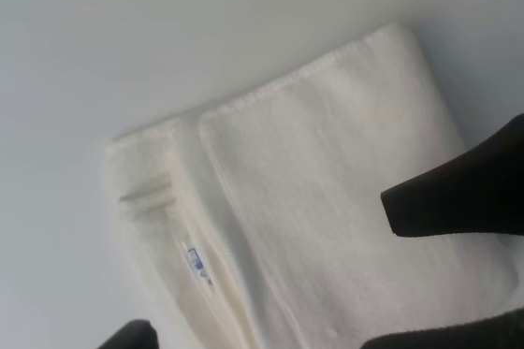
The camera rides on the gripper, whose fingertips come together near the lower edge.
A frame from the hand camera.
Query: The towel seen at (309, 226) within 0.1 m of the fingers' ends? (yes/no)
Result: No
